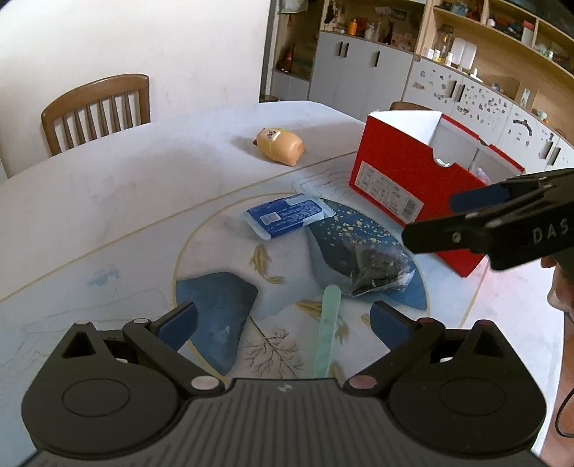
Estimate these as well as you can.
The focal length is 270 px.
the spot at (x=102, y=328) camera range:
7 in
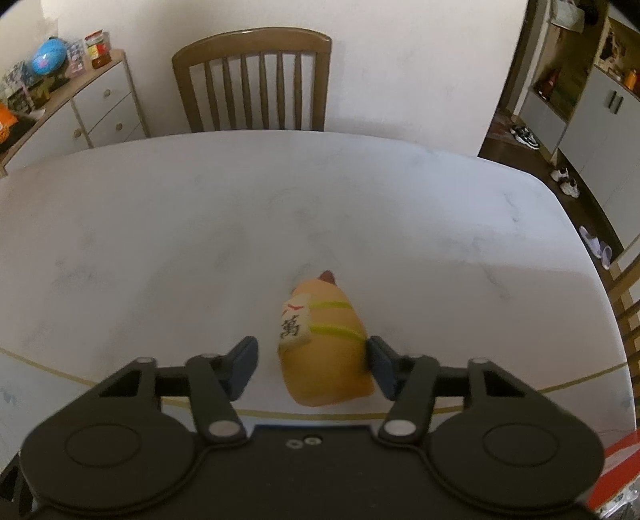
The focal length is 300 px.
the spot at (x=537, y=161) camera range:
68 in
